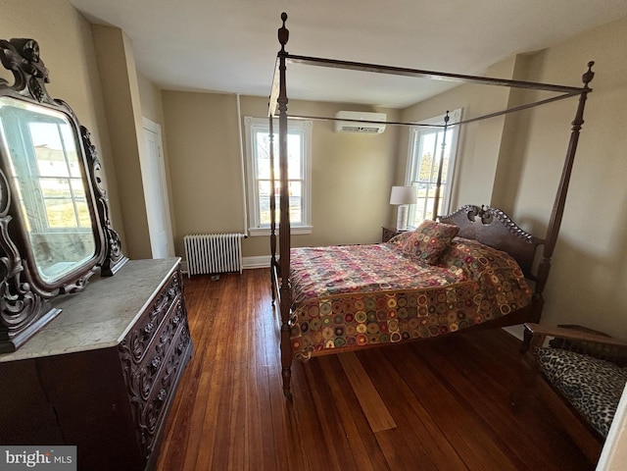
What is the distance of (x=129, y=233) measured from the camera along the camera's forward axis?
83.0 inches

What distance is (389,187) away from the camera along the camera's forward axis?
427cm

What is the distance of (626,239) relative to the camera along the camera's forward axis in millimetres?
1690

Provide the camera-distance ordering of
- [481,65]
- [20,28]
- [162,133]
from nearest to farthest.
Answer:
[20,28], [481,65], [162,133]

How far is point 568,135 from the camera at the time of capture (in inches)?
78.0

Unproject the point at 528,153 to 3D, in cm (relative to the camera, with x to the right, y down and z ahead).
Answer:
(199, -76, 228)

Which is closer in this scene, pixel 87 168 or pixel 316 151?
pixel 87 168

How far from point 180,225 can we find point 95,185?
216 cm

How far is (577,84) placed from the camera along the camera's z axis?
194 centimetres

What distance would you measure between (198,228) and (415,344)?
127 inches

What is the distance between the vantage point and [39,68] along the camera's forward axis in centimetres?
118

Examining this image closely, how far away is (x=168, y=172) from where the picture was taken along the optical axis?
3398 millimetres

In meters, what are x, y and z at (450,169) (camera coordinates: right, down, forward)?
(1.69, -0.82, 3.04)

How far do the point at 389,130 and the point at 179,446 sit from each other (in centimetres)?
440

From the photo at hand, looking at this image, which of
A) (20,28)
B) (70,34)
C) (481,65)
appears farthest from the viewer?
(481,65)

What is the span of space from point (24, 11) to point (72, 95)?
1.32 ft

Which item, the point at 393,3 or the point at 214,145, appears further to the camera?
the point at 214,145

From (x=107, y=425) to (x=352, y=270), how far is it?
1.74 meters

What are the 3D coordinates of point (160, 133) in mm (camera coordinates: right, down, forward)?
(-1946, -1287, 3125)

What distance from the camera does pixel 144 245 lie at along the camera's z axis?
2156 millimetres

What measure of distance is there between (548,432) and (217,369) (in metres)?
2.22

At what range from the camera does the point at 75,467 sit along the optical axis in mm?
1074

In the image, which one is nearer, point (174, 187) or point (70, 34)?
point (70, 34)
